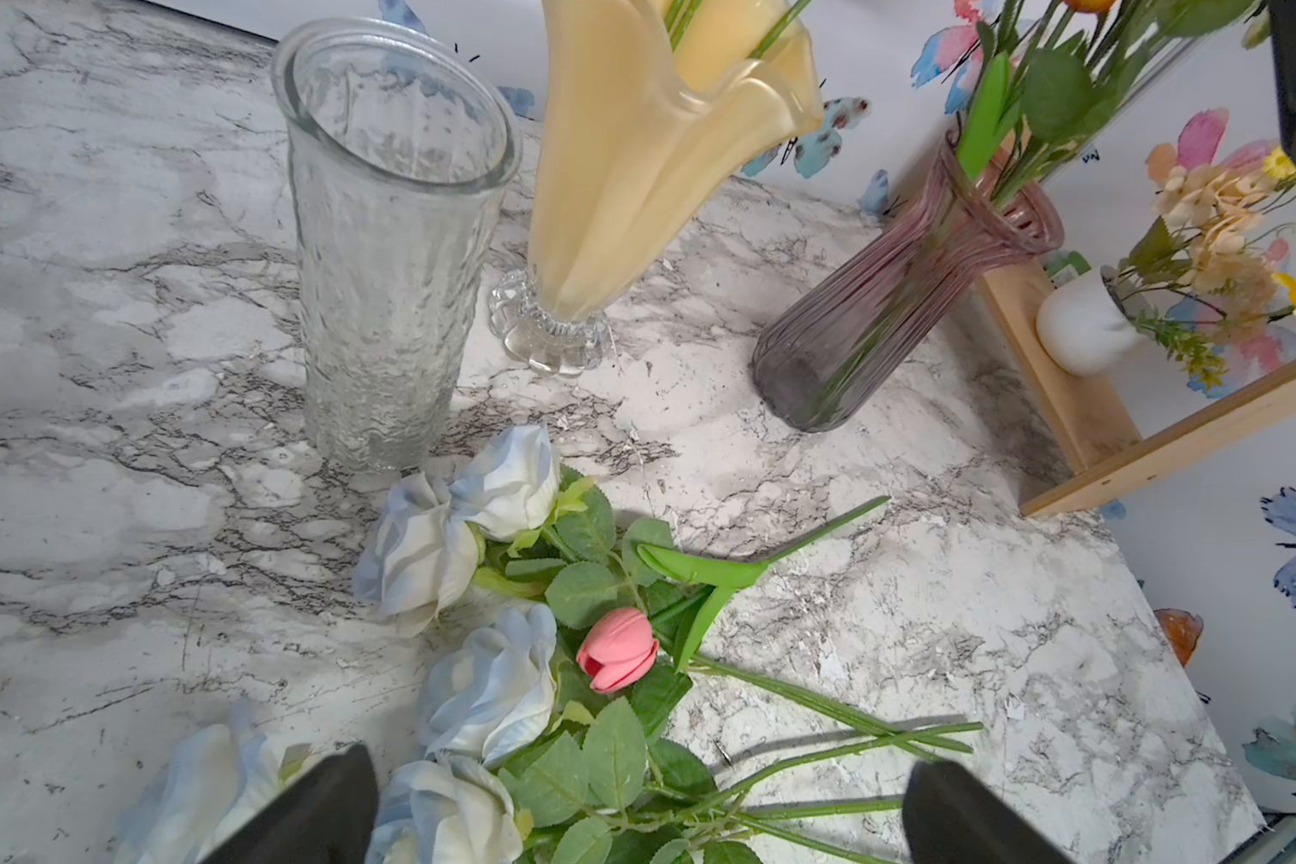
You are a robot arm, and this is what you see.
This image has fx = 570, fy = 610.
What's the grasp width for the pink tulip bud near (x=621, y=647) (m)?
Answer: ~0.038 m
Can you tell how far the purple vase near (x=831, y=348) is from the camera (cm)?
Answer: ~41.4 cm
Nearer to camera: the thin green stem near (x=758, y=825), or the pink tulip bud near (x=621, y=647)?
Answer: the pink tulip bud
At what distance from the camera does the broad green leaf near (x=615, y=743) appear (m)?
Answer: ~0.266 m
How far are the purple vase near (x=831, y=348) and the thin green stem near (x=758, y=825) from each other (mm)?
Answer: ~292 mm
